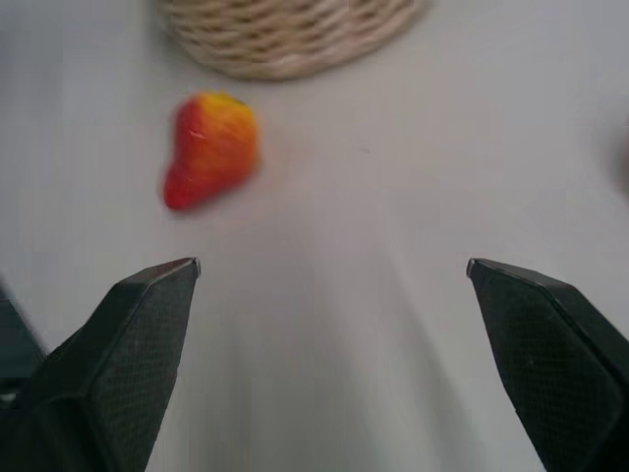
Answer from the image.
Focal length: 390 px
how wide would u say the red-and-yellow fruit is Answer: 0.045m
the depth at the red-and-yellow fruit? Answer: 0.196m
